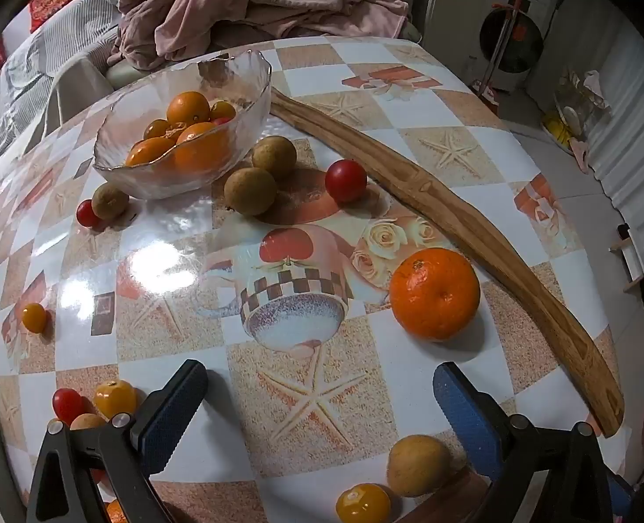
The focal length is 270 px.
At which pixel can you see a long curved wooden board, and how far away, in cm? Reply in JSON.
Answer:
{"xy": [448, 213], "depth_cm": 13.3}

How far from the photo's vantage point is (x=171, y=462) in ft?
0.28

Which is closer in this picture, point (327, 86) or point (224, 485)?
point (224, 485)

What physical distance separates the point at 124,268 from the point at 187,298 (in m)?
0.05

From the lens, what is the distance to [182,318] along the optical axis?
119mm

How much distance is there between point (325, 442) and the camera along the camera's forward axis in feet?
0.31

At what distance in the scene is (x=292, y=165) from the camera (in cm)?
14.7

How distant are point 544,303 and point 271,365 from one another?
14.6cm

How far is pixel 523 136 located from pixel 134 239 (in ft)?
5.49

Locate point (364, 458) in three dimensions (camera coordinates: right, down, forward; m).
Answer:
(0.018, 0.083, 0.092)

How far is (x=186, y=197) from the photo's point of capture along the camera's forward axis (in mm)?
152

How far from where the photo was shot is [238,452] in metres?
0.09

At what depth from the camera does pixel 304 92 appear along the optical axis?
0.670 feet

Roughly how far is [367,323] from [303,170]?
0.10 meters

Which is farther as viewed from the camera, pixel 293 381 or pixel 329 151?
pixel 329 151

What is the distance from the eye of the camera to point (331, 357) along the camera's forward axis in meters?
0.11

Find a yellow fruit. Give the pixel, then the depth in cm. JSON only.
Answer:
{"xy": [362, 505], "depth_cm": 7.1}

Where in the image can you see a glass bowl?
(245, 79)

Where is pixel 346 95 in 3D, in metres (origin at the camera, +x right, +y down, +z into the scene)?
(0.021, -0.145, 0.203)

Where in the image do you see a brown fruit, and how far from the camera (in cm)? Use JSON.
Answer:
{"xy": [419, 464], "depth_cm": 7.9}

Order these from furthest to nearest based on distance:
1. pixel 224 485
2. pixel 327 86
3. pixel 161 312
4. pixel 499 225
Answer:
pixel 327 86, pixel 499 225, pixel 161 312, pixel 224 485

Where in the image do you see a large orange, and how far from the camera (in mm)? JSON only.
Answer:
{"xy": [434, 293], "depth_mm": 95}
